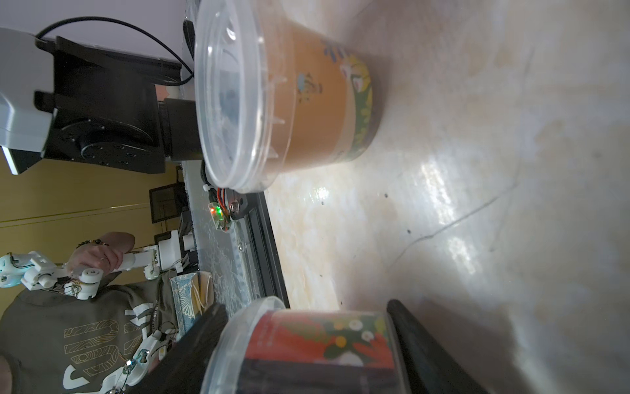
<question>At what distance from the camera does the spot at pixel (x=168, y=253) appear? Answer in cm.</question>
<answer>80.0</answer>
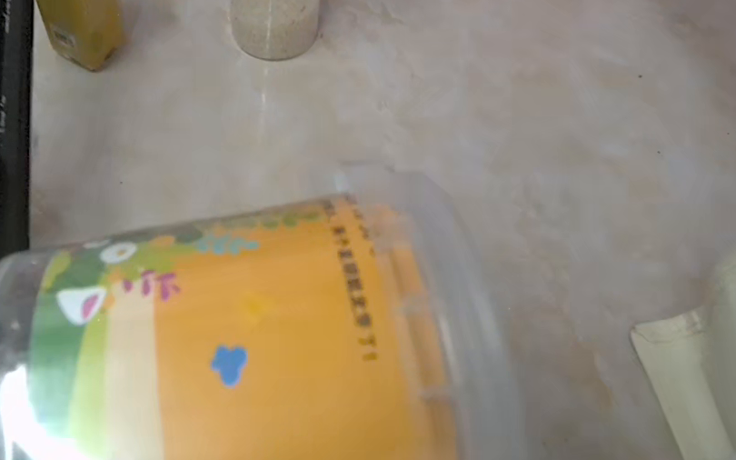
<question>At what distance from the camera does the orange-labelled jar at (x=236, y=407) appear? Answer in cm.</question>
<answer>7.0</answer>
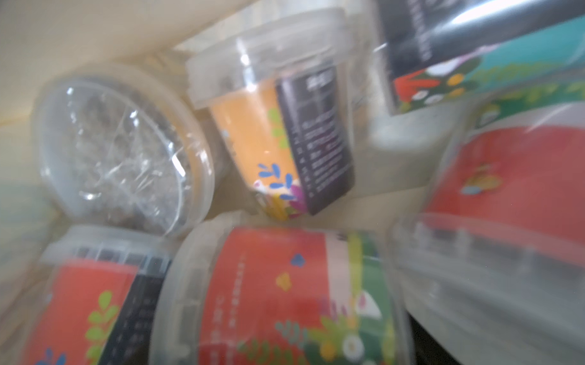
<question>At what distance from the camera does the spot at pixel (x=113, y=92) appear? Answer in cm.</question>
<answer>8.0</answer>
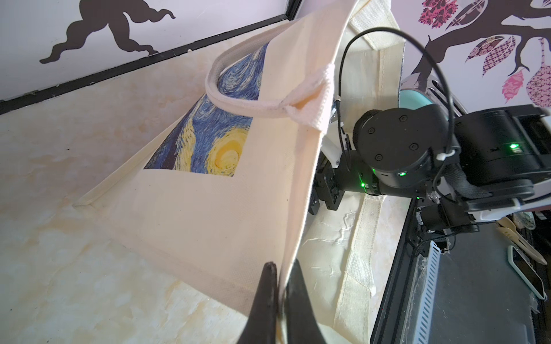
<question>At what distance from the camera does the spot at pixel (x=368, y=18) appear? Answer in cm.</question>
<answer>20.7</answer>
